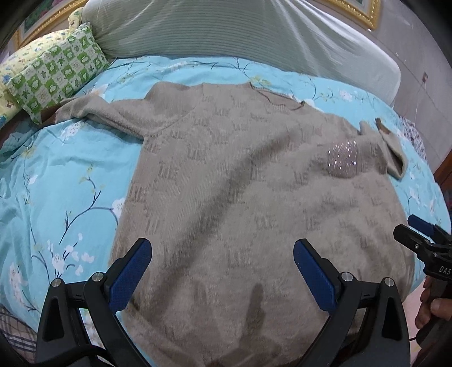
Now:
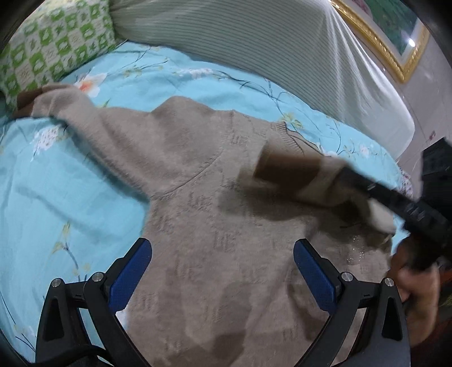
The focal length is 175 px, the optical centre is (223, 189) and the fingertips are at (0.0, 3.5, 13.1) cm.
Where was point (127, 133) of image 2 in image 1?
[128, 111]
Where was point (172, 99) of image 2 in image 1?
[155, 84]
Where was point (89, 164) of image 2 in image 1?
[105, 131]
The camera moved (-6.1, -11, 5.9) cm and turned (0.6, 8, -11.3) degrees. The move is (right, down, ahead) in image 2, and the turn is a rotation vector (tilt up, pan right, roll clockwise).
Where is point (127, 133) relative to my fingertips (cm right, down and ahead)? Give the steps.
Match in image 1: (128, 111)
Lens distortion: too large to triangulate
Estimated depth: about 19.1 cm
Right of the camera: about -12.2 cm
Down from the camera: about -7.1 cm
From the fingertips = (right, down, depth) - fingertips = (-12.2, -7.1, 19.1) - (0.0, 3.5, 13.1) = (-12.2, -10.6, 6.0) cm
Between the fingers? no
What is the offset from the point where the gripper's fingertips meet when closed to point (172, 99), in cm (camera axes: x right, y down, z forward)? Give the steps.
Match in image 1: (155, 84)
Lens distortion: too large to triangulate
Estimated depth: about 22.2 cm
Right of the camera: about -7.3 cm
Down from the camera: about -13.0 cm
From the fingertips = (right, down, depth) - fingertips = (-7.3, -13.0, 22.2) - (0.0, 3.5, 13.1) = (-7.3, -16.5, 9.1) cm
Between the fingers? no
